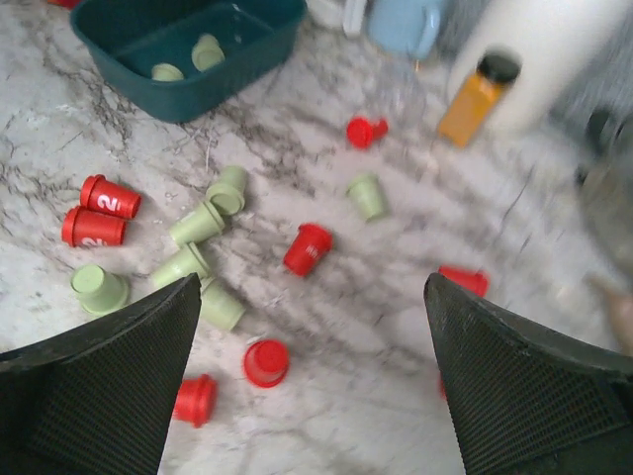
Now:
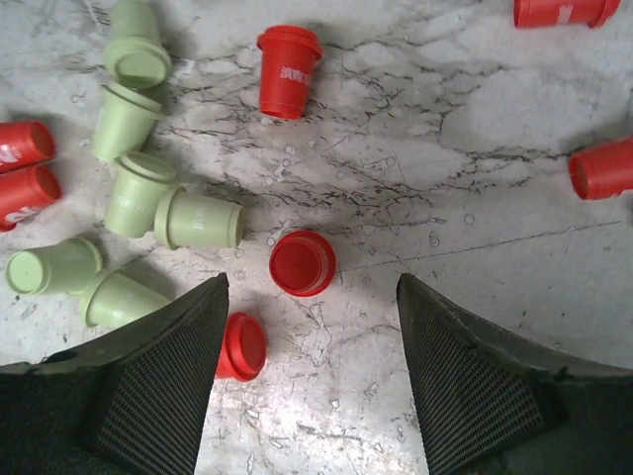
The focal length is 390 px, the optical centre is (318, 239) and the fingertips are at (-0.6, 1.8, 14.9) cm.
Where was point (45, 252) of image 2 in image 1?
[105, 274]
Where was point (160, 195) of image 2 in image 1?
[203, 277]
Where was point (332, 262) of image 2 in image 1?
[285, 371]
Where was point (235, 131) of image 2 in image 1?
[259, 264]
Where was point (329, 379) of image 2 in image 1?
[244, 457]
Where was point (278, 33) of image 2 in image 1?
[314, 226]
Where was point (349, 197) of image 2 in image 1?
[310, 336]
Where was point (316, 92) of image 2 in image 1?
[317, 267]
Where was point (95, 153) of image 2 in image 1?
[171, 233]
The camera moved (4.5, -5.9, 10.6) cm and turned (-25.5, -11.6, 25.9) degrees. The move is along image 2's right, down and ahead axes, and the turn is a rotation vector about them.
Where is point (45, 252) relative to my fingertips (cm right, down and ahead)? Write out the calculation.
Same point in image 1: (105, 274)
Lens distortion: small
With the camera's turn undone = (105, 274) rotated by (25.5, 11.6, -25.9) degrees = (191, 174)
Parallax in x = 191 − 45 = 146 px
Pixels from centre = 191 − 318 = -127 px
Depth = (focal length × move right − pixels from centre × move ahead) ÷ parallax = (390 × 4.5 − (-127) × 10.6) ÷ 146 = (1755 − (-1346.2)) ÷ 146 = 3101.2 ÷ 146 = 21.2 cm
Right of the camera ≈ -15.1 cm
Down from the camera ≈ 0.7 cm
From the fingertips = (right, down, depth) − fingertips = (-15.1, 0.7, 21.2) − (-0.6, 1.8, 14.9) = (-14.5, -1.1, 6.3) cm
Would closing now pinch that exact spot? no
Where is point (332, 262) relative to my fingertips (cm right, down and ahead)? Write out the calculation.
Same point in image 1: (285, 371)
Lens distortion: small
With the camera's turn undone = (285, 371) rotated by (25.5, 11.6, -25.9) degrees = (383, 182)
Parallax in y = 182 − 262 = -80 px
Pixels from centre = 182 − 239 = -57 px
Depth = (focal length × move down − pixels from centre × move ahead) ÷ parallax = (390 × (-5.9) − (-57) × 10.6) ÷ (-80) = (-2301 − (-604.2)) ÷ (-80) = -1696.8 ÷ (-80) = 21.2 cm
Right of the camera = (x − centre x) × depth ÷ focal length = (332 − 318) × 21.2 ÷ 390 = 0.8 cm
Down from the camera = (y − centre y) × depth ÷ focal length = (262 − 239) × 21.2 ÷ 390 = 1.3 cm
From the fingertips = (right, down, depth) − fingertips = (0.8, 1.3, 21.2) − (-0.6, 1.8, 14.9) = (1.4, -0.5, 6.3) cm
Would closing now pinch that exact spot? no
